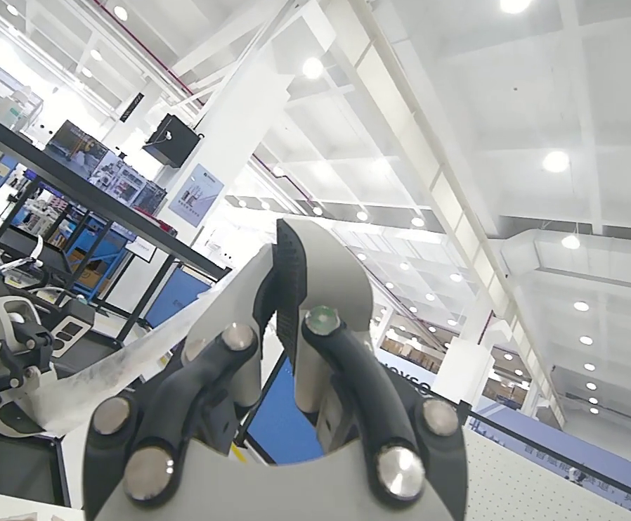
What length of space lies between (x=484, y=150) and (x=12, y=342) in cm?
425.9

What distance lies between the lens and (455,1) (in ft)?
8.506

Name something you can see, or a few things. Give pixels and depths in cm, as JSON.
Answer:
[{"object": "ceiling", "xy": [484, 65], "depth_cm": 294.7}]

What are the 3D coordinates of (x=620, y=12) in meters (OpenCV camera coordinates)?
(2.081, -1.665, 2.131)

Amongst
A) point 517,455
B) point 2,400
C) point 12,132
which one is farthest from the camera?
point 517,455

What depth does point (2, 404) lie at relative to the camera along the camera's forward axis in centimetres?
25.9

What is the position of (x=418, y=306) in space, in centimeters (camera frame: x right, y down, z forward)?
(191.7, 98.9, 682.5)

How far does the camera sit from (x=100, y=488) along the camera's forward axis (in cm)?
6.1

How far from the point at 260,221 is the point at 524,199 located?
13.711 ft

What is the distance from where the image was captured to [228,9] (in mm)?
3485

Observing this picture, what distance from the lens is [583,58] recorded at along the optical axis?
2.509m

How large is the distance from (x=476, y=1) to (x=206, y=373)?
11.302 ft

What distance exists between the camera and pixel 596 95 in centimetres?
269.5

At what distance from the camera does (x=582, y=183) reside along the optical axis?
3.482 m

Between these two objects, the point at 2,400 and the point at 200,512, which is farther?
the point at 2,400

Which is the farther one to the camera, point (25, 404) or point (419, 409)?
point (25, 404)

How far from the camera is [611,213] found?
141.54 inches

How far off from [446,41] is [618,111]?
1509mm
